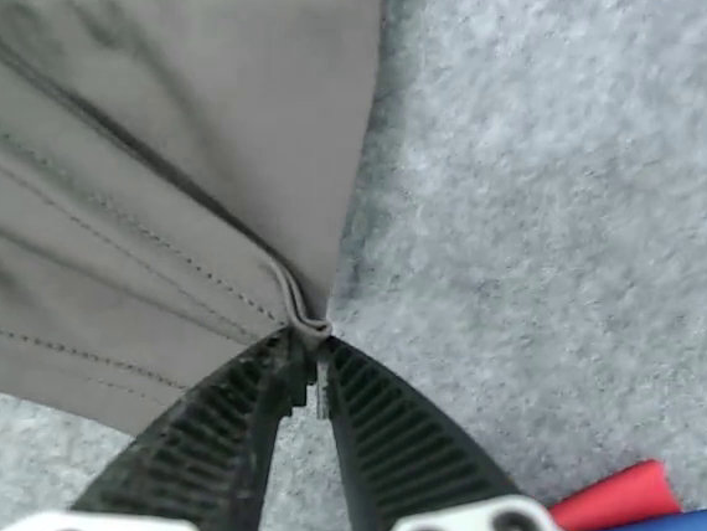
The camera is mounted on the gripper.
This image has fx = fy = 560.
Prompt: From this vantage point, how far off is pixel (440,370)?
a. 16.1 centimeters b. 67.2 centimeters c. 32.9 centimeters d. 137.5 centimeters
Response: a

Prompt: how far past pixel (304,25) is pixel (645,470), depth-wise
a. 1.1 centimeters b. 4.7 centimeters c. 2.3 centimeters
Response: b

Prompt: Is pixel (586,295) farther from the camera than pixel (44,226), or is it the other way around?
a. pixel (586,295) b. pixel (44,226)
Response: a

Prompt: Depth to pixel (615,226), please.
a. 15.2 centimeters b. 22.1 centimeters
Response: a

